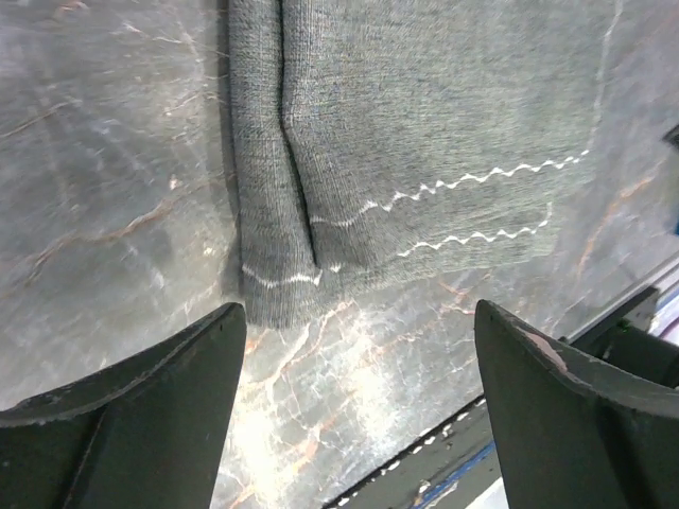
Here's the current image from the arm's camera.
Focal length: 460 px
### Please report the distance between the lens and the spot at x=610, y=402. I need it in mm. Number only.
68

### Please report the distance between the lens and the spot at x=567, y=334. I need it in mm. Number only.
401

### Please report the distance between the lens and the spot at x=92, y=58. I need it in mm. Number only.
136

